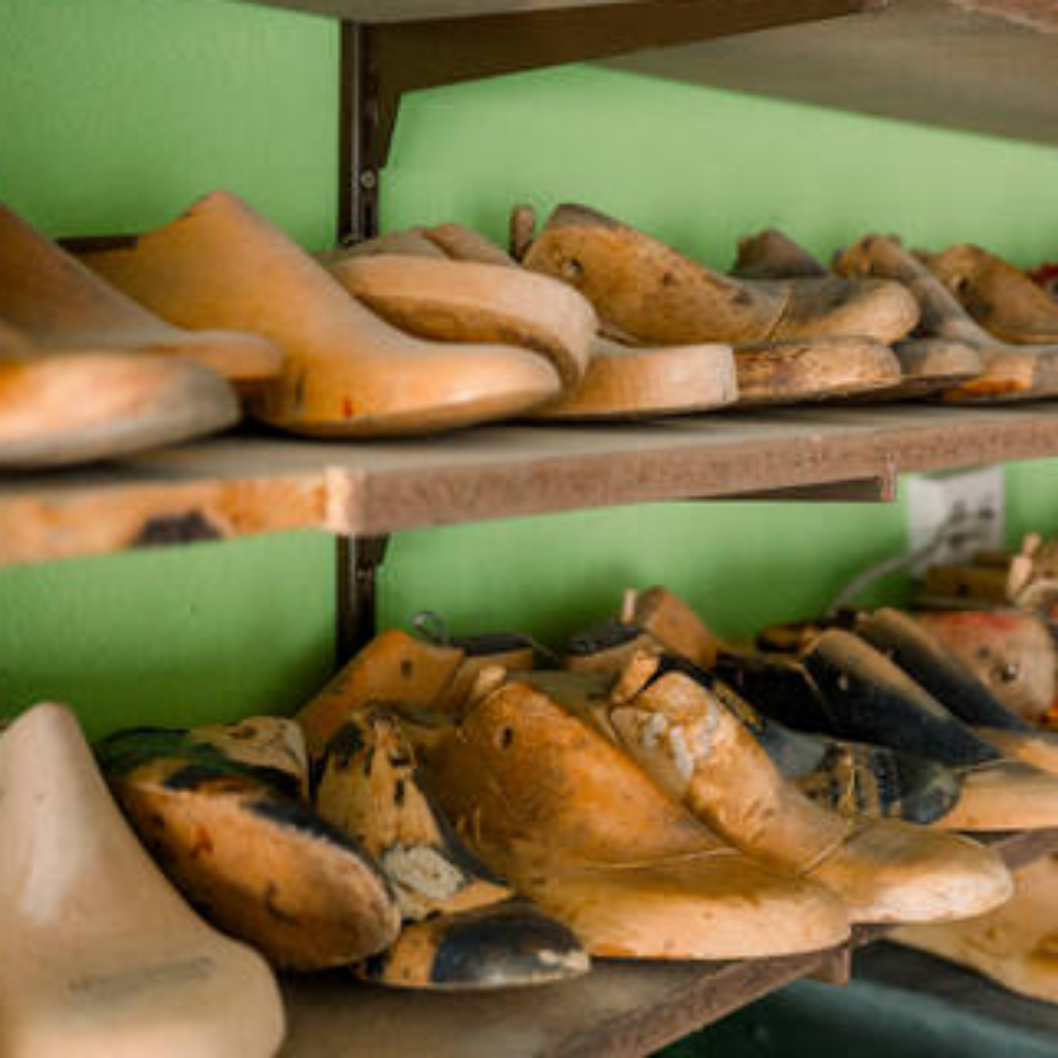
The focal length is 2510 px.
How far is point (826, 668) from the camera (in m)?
1.690
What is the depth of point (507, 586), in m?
1.759
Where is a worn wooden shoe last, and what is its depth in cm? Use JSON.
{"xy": [317, 333], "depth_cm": 125.0}
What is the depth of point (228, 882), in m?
1.263
